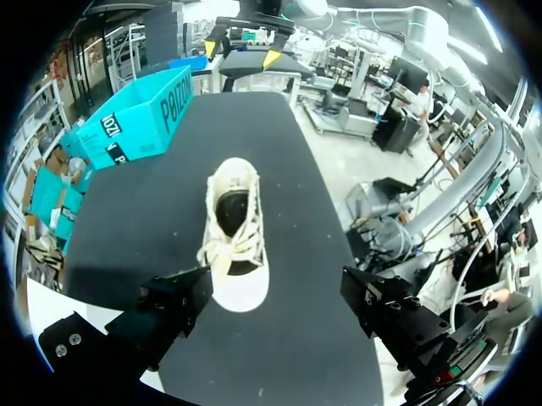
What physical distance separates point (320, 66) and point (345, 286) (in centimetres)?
407.7

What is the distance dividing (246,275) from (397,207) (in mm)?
1164

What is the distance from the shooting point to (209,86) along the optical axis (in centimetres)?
108.9

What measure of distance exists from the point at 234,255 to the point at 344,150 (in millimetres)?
1892

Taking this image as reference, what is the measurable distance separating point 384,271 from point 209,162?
3.042 feet

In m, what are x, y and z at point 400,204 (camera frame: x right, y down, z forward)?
(0.842, -0.023, 1.004)

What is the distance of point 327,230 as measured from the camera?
0.337m

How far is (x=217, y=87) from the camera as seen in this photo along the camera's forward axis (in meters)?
1.141

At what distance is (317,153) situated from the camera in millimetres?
1662

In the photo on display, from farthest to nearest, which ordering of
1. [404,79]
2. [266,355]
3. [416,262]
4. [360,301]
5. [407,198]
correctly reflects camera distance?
[404,79], [407,198], [416,262], [266,355], [360,301]

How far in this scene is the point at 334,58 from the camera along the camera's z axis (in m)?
2.393

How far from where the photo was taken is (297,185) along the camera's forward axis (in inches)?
15.23

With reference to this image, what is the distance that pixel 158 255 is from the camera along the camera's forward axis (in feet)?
0.836

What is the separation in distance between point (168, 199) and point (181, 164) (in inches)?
4.00

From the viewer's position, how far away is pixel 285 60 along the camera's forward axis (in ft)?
4.281

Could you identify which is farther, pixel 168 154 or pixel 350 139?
pixel 350 139

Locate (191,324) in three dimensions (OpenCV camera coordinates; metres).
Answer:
(-0.042, 0.058, 0.068)

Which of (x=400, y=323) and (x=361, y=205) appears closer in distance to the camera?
(x=400, y=323)

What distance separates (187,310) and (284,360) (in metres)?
0.230

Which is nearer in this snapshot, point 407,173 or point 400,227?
point 400,227

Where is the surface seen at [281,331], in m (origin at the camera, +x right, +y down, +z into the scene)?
(0.009, 0.187, 0.225)

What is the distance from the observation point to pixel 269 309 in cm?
24.2

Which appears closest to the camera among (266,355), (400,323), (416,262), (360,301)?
(400,323)
